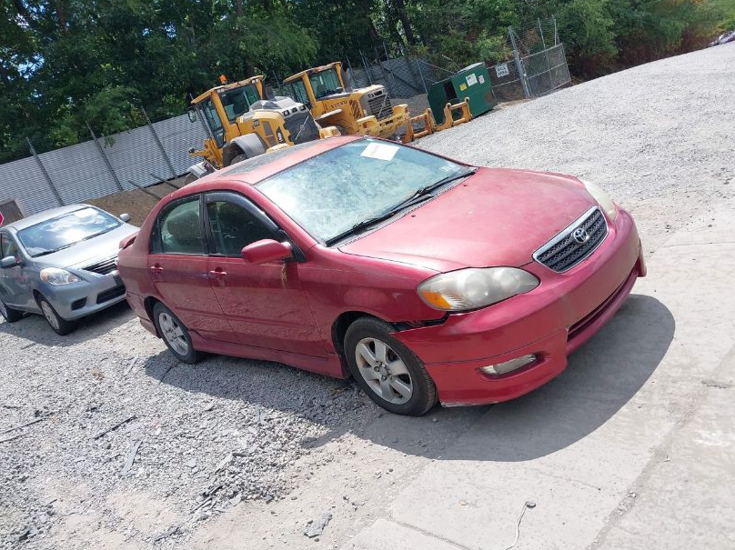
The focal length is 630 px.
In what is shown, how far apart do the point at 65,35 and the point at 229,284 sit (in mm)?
26112

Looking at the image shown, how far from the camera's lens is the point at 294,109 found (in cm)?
1709

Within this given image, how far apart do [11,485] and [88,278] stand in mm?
4240

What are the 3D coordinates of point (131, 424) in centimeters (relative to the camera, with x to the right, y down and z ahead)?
(-193, 122, 518)

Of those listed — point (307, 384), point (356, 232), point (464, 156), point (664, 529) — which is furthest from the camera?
point (464, 156)

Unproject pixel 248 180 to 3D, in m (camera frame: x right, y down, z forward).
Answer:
(-0.87, -0.70, 4.66)

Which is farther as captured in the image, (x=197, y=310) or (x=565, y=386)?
(x=197, y=310)

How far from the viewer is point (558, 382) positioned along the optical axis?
12.7 feet

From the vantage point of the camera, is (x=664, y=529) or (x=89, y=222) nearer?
(x=664, y=529)

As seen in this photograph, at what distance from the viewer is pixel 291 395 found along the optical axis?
4.77 metres

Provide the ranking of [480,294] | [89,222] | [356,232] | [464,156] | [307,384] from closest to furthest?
[480,294]
[356,232]
[307,384]
[89,222]
[464,156]

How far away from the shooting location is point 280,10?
108ft

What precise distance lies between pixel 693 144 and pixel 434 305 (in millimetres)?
6264

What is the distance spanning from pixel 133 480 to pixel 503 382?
8.55ft

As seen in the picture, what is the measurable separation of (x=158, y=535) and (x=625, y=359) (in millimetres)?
2929

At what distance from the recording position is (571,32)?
2982 cm

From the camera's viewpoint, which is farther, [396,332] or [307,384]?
[307,384]

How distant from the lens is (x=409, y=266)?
3541mm

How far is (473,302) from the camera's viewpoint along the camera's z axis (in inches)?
134

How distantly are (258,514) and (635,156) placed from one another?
699 centimetres

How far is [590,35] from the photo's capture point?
29375 millimetres

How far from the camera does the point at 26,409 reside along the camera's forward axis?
628cm

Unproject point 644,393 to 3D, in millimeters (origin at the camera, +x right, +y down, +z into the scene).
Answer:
(1529, 653, 3474)
